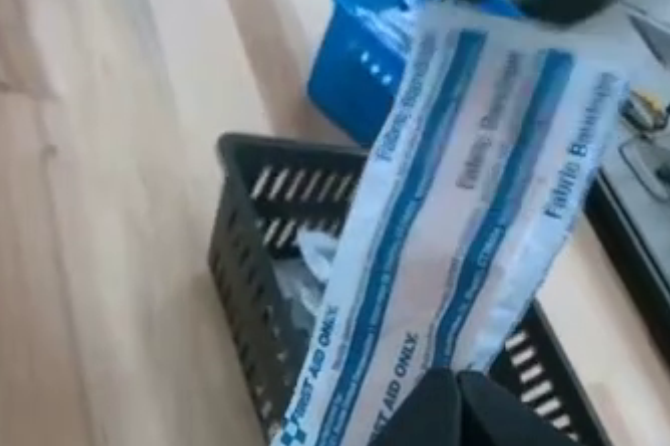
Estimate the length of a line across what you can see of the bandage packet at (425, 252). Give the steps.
True size: about 4.0 cm
Endpoints: (346, 224), (535, 292)
Size in the image = sqrt((535 - 346)^2 + (292 - 224)^2) = 201 px
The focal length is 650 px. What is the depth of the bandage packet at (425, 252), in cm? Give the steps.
Depth = focal length * true size / size in the image = 650 * 4.0 / 201 = 12.9 cm
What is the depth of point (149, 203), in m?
0.23
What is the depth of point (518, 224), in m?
0.12
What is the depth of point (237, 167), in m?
0.19
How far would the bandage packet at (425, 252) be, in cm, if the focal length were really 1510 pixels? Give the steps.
Depth = focal length * true size / size in the image = 1510 * 4.0 / 201 = 30.0 cm
